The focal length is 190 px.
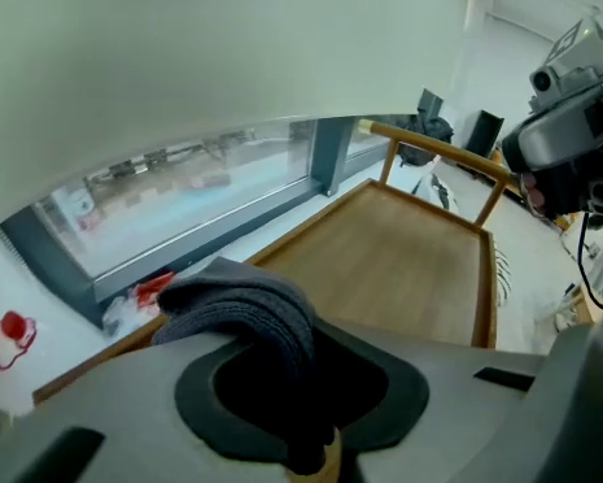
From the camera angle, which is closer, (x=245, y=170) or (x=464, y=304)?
(x=464, y=304)

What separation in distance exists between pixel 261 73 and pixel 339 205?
0.924ft

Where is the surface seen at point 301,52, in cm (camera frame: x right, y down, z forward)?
(0.3, -38.0, 29.2)

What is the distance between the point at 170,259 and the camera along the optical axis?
1.565ft

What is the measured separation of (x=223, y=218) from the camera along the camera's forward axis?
61.1 centimetres

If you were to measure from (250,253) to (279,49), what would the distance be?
52.5 centimetres

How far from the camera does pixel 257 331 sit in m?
0.083

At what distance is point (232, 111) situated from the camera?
281mm

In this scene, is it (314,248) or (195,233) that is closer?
(314,248)

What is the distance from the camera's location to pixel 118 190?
1.212 feet

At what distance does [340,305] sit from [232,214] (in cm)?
51.5

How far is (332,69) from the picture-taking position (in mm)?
375

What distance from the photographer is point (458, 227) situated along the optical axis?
343mm

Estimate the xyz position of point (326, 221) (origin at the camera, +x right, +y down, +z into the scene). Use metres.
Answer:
(0.041, -0.033, 0.324)

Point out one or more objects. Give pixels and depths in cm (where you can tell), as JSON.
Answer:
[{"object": "curved wooden rail", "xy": [437, 149], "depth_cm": 31.5}, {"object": "dark-framed window", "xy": [205, 178]}, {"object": "pale wall", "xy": [205, 9]}]

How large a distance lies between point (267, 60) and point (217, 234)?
1.538ft

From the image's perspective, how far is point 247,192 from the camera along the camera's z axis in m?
0.682
